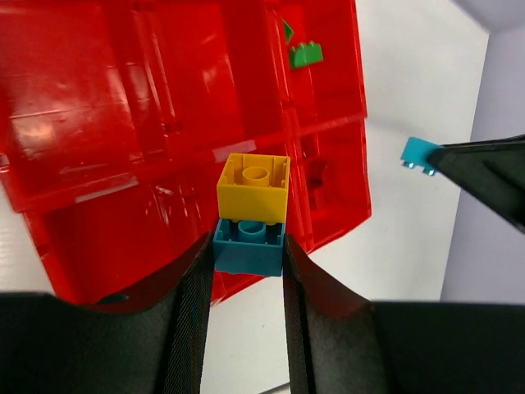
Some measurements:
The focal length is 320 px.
**Question:** Calculate the distance from the red tray at [130, 98] to the blue brick at [247, 245]. Roughly is fine.
**Answer:** 9 inches

**Question:** In this image, is the yellow brick at [254, 180] narrower than 2 inches? Answer yes or no.
**Answer:** yes

